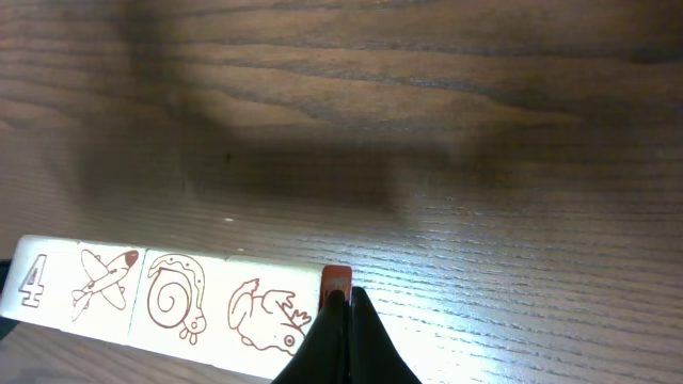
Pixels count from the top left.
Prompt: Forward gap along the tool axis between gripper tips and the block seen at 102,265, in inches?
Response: Roughly 0.6 in.

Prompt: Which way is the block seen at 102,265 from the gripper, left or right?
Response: Left.

